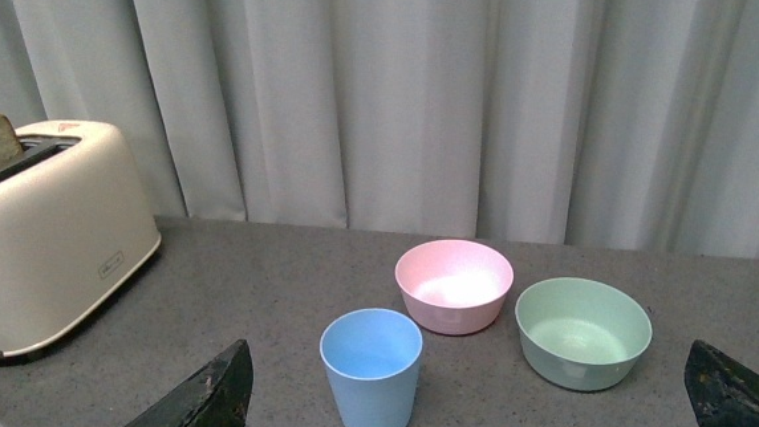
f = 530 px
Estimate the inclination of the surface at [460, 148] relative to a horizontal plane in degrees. 88
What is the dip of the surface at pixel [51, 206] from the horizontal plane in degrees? 86
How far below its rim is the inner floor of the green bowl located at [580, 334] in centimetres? 4.3
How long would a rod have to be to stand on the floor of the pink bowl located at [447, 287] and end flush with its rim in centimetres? 4.4
